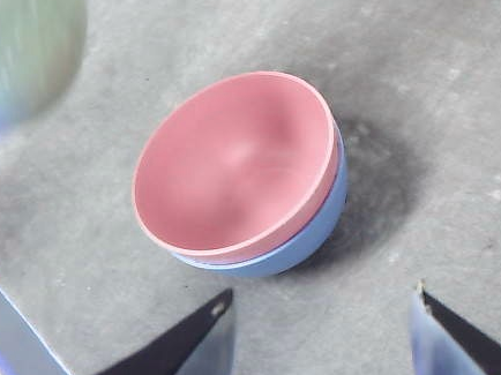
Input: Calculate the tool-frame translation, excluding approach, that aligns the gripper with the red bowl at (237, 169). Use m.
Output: Left 0.070 m; down 0.056 m.
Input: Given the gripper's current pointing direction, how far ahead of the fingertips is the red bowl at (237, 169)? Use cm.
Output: 28.8 cm.
